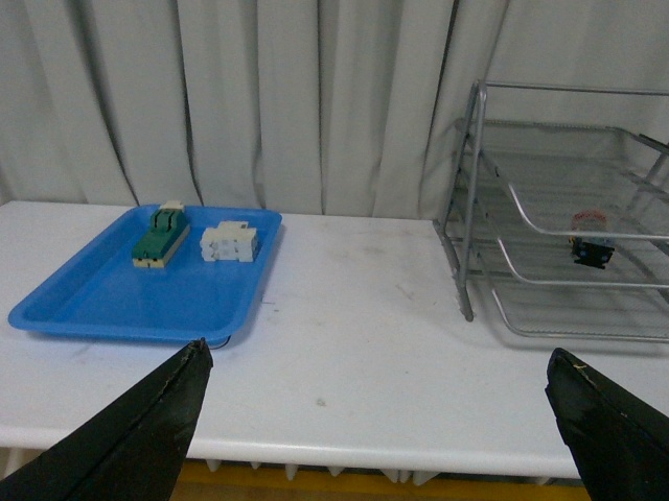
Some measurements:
**Looking down the gripper's axis, how far ahead of the tips is the rack at pixel 476,156? Report lengths in centimetres. Roughly is fine. Answer in JSON.**
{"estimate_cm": 41}

**how much to nudge the hand left or right for the rack at pixel 476,156
Report lengths in centimetres. Roughly is fine. Answer in JSON. Count right as positive.**
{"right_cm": 16}

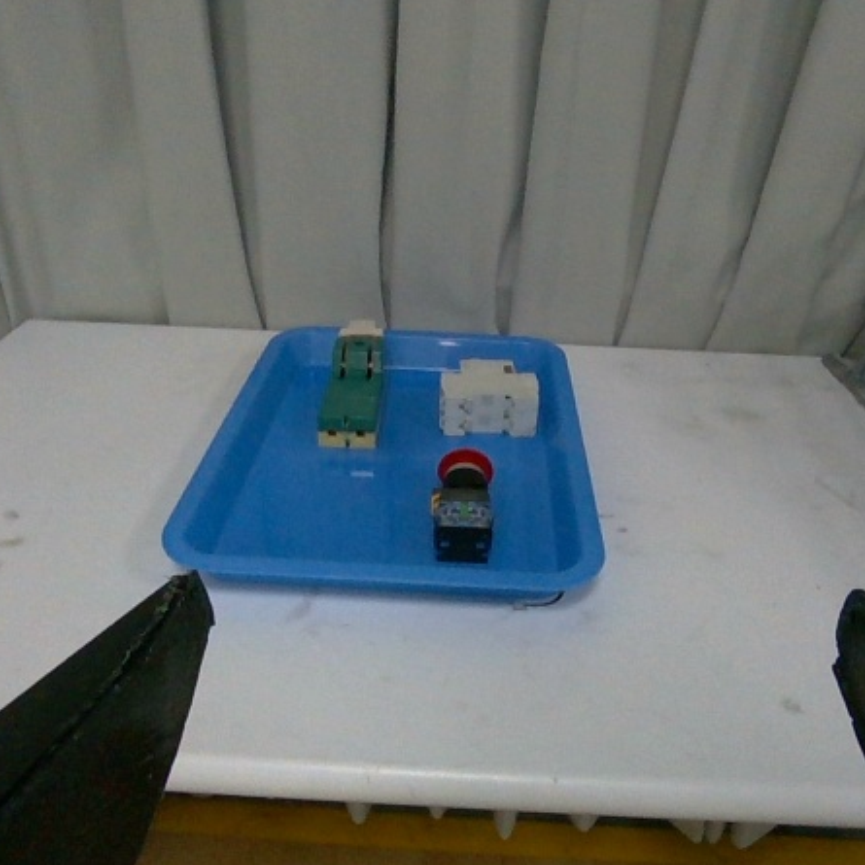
**Looking down the gripper's axis, how far ahead of the tips is the button at pixel 463,502? Report lengths in centimetres. Roughly is fine. Answer in JSON.**
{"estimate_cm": 32}

